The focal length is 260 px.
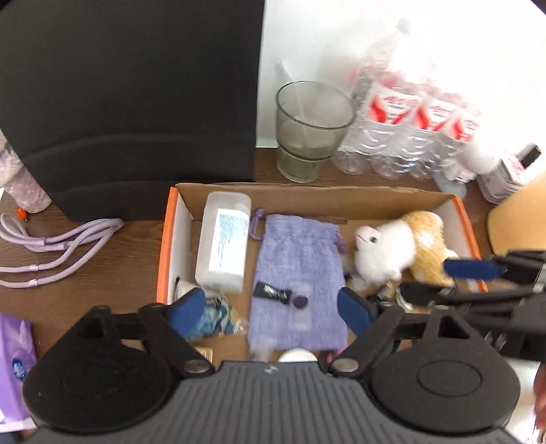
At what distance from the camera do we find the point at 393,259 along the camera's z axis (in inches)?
9.35

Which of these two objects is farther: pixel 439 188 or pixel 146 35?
pixel 439 188

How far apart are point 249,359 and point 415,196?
0.251 metres

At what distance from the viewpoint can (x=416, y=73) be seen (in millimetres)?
192

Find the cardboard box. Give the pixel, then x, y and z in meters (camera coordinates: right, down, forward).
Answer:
(307, 199), at (0.036, -0.029, 0.257)

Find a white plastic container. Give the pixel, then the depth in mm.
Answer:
[224, 246], 209 mm

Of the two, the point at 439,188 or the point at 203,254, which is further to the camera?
the point at 439,188

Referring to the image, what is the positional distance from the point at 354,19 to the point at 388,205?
0.208 metres

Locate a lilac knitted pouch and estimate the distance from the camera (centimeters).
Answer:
[297, 283], 25.4 centimeters

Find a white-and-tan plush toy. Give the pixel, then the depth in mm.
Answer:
(399, 251), 239 mm

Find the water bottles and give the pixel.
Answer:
[410,133]

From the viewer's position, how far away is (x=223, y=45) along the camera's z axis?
11.9 cm

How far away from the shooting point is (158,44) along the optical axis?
0.111 meters

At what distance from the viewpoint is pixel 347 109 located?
25.1 centimetres

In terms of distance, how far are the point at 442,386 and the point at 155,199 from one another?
0.276m

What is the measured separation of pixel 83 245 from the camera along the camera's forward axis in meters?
0.253

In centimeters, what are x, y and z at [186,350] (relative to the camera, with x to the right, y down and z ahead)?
(-2.5, 3.6, 6.6)

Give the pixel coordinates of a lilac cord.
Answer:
(75, 244)

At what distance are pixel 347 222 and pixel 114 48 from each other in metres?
0.285

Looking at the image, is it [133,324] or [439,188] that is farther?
[439,188]

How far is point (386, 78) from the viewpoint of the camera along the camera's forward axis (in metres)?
0.199

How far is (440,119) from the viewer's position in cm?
22.9

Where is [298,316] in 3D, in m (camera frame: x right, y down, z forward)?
(0.026, 0.087, 0.241)
